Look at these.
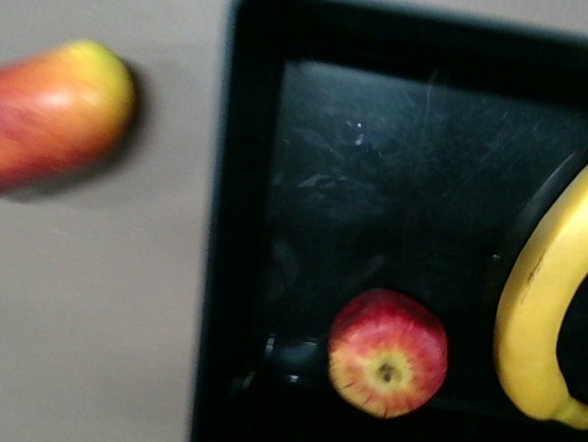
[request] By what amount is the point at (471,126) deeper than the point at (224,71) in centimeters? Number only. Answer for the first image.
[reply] 8.3
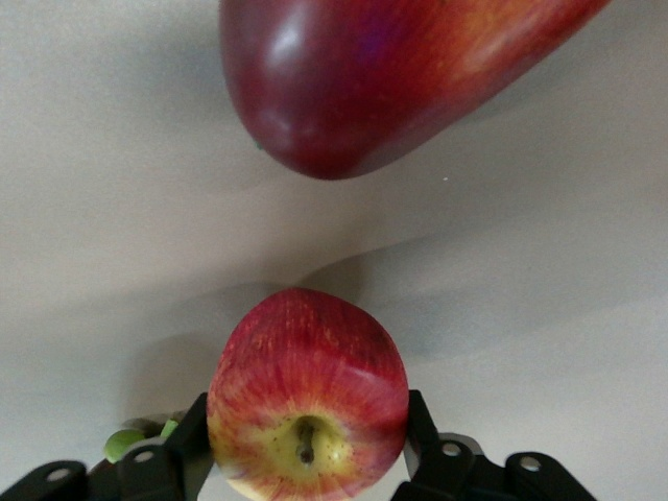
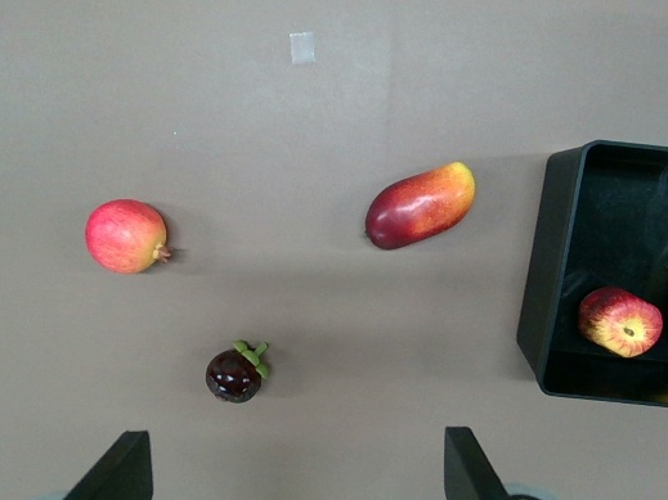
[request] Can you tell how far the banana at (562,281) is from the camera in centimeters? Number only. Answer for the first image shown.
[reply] 28.8
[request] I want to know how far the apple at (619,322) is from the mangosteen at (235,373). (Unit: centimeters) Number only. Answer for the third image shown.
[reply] 39.9
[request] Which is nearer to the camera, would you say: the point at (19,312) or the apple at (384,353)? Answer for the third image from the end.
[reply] apple at (384,353)
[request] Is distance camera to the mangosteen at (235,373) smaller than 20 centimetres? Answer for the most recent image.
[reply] No.
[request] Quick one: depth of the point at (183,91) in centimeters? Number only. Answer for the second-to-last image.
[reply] 12.8
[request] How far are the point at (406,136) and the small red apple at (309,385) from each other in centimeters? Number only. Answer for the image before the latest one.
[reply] 7.8
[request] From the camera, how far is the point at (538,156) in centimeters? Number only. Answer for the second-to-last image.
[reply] 14.2
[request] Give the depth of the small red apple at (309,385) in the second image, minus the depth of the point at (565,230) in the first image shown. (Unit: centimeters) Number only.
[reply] -16.1
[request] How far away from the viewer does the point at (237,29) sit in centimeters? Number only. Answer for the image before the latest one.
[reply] 7.8
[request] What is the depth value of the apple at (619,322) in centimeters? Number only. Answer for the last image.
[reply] 49.8
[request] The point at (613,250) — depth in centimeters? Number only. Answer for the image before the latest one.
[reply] 16.6
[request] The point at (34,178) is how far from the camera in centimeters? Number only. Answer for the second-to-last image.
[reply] 14.2
